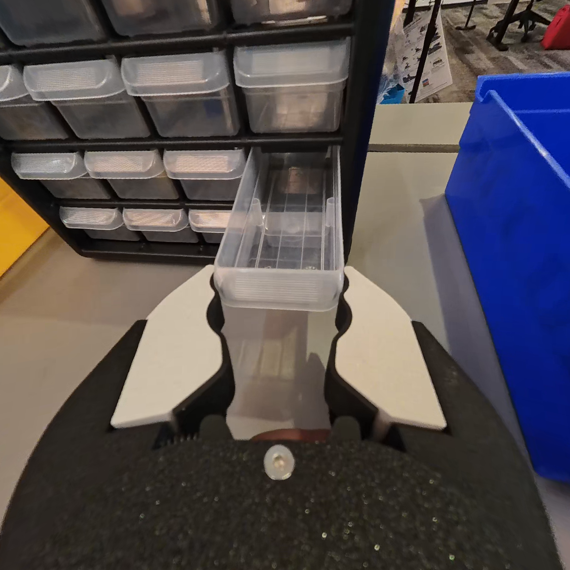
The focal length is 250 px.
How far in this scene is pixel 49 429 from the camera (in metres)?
0.057

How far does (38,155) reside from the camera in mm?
181

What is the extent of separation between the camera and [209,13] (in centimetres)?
11.7

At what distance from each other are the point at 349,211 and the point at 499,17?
238.65 inches

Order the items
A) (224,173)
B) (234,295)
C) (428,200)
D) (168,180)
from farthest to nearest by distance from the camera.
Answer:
(428,200)
(168,180)
(224,173)
(234,295)

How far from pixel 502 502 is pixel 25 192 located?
0.307m

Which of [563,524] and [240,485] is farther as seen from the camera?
[563,524]

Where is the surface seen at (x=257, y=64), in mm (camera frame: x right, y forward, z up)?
(-13, 123, 106)

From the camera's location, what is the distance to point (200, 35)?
12.1cm

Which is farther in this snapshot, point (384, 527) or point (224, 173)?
point (224, 173)

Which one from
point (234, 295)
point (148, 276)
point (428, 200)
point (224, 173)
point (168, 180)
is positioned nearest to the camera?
point (234, 295)

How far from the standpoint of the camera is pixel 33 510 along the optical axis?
1.78 inches

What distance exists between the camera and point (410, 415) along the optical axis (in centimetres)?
6.2

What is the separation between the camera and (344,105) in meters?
0.139

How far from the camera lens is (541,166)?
0.458ft

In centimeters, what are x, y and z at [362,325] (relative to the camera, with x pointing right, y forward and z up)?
(2.7, 8.8, -1.4)

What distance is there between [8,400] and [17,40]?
0.734 ft

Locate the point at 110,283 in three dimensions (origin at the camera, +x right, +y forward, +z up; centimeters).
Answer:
(-16.8, 24.3, 0.2)

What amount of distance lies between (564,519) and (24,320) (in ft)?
1.279

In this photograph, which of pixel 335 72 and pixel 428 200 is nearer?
pixel 335 72

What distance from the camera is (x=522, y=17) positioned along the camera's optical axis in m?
2.948

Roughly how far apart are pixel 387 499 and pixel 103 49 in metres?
0.211

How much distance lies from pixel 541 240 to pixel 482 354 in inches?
3.23
